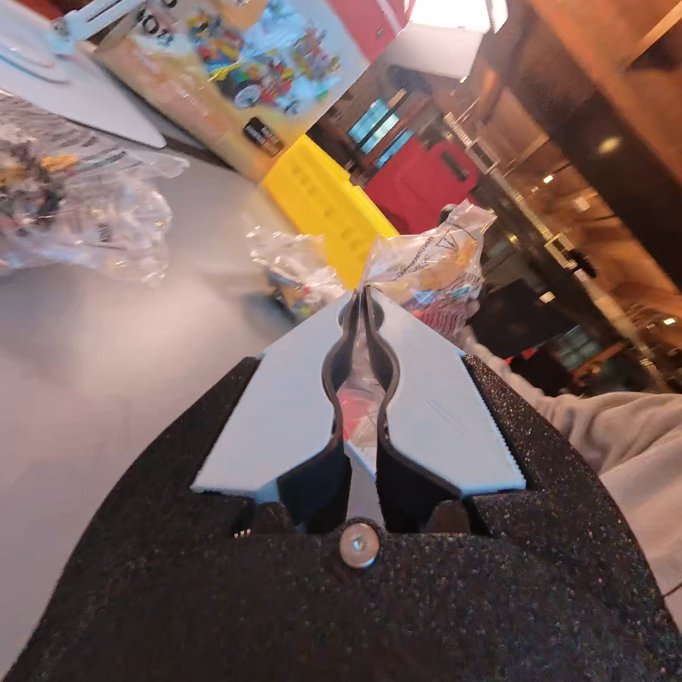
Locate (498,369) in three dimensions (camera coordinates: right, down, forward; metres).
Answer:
(0.255, 0.044, 0.530)

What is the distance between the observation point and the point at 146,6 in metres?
0.391

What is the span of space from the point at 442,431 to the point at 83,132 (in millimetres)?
202

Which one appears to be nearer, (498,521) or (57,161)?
(498,521)

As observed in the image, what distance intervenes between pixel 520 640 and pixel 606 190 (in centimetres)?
452.9

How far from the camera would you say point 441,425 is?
0.076 metres

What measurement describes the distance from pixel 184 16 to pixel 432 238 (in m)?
0.470

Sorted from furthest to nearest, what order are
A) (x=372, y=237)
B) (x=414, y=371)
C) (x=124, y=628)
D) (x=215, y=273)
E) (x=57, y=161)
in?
(x=372, y=237) > (x=215, y=273) > (x=57, y=161) > (x=414, y=371) > (x=124, y=628)

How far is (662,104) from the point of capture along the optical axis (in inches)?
113.78

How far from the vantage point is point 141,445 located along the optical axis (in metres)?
0.163

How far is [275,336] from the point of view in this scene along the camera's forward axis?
30.3 cm

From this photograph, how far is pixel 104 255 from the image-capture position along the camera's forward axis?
0.174 meters

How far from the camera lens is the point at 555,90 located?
3.217 meters

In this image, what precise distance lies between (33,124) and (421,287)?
177mm

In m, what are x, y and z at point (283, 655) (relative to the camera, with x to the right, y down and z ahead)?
(-0.007, 0.038, 0.044)

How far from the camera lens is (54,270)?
190 millimetres

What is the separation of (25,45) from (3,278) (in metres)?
0.265

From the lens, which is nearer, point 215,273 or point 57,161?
point 57,161

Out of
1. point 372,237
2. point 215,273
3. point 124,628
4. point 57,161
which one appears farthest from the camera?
point 372,237

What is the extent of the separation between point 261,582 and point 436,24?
0.833 metres

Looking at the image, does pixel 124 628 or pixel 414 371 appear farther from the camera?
pixel 414 371

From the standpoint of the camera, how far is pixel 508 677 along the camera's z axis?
40 millimetres

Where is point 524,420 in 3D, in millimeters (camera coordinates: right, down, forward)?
(42, 18, 75)
